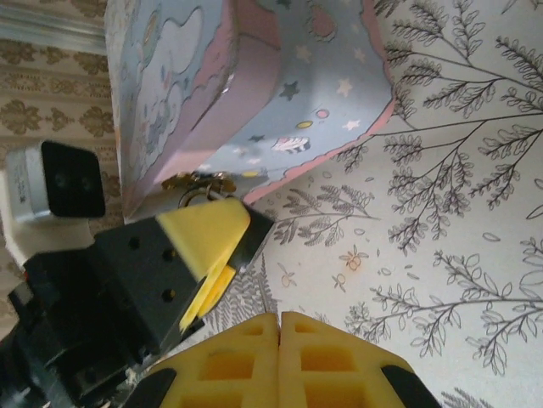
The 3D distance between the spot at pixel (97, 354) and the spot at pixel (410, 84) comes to seven inches.
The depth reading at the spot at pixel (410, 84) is six inches.
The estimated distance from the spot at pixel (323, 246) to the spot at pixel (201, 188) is three inches.
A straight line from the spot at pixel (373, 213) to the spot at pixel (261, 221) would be two inches long.
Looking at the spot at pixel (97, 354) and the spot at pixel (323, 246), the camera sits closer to the spot at pixel (97, 354).
